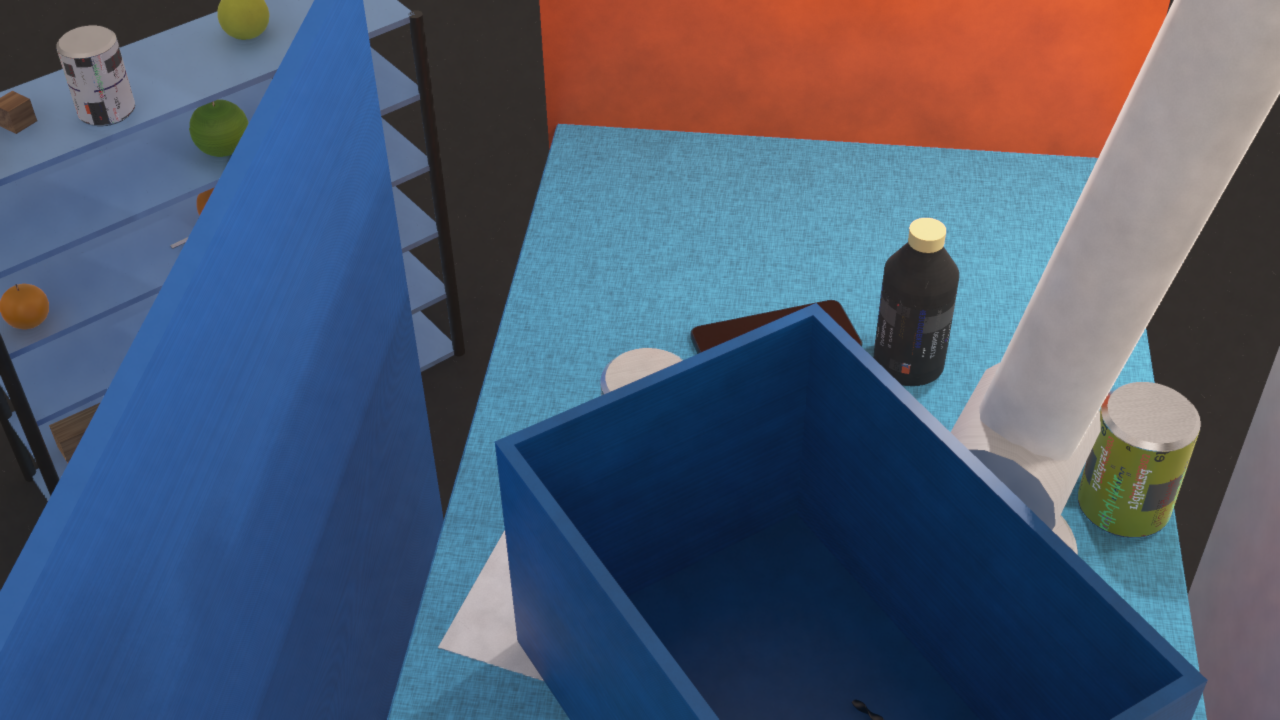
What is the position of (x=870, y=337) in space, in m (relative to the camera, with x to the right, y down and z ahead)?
(0.210, -0.020, 1.421)

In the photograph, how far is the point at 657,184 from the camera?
1591 millimetres

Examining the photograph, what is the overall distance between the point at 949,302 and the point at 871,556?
25.8 cm

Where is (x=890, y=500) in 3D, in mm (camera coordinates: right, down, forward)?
(179, 101, 1117)

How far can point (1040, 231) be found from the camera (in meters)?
1.53

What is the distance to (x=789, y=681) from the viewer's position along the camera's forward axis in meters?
1.15

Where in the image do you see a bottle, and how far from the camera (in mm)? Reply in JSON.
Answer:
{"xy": [917, 306], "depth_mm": 1310}

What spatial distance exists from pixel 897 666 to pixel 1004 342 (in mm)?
380

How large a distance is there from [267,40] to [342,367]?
722 millimetres

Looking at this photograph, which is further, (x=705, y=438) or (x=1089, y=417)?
(x=705, y=438)

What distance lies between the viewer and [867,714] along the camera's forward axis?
3.696ft

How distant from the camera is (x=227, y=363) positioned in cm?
131.6

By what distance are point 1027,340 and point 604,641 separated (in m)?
0.34

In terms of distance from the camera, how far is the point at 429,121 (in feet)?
7.65

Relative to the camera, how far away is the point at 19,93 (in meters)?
2.09

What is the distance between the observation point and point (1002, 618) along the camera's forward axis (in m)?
1.04

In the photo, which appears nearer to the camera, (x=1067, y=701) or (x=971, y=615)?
(x=1067, y=701)

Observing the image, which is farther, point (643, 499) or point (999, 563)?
point (643, 499)
